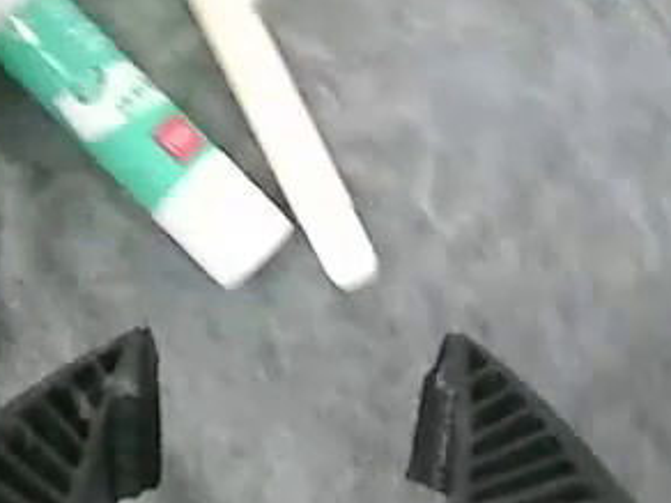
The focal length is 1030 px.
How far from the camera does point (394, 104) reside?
0.757ft

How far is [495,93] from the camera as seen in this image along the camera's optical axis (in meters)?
0.24

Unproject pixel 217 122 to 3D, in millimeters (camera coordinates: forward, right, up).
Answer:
(222, -26, 28)

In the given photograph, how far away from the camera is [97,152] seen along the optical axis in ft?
0.69

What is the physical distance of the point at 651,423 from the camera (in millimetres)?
239

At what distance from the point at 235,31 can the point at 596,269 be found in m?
0.10

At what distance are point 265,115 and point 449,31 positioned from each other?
0.159ft

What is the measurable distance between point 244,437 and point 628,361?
0.09m

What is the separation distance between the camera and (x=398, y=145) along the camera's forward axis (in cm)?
23.0

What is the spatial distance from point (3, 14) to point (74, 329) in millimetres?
66

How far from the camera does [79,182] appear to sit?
0.21m

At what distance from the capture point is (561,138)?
0.24 m

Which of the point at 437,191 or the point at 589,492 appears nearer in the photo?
the point at 589,492

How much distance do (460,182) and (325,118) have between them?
3.4 cm

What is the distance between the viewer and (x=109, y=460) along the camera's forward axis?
120 mm

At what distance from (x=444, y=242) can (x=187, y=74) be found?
0.221 ft

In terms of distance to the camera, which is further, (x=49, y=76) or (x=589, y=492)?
(x=49, y=76)

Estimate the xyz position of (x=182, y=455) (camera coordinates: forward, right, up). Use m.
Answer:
(0.216, -0.032, -0.042)

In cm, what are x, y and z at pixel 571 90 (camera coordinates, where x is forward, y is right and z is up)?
(24.1, 5.4, 3.7)

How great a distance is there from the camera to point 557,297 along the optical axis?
23.6cm

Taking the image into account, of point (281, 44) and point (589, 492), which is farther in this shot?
point (281, 44)
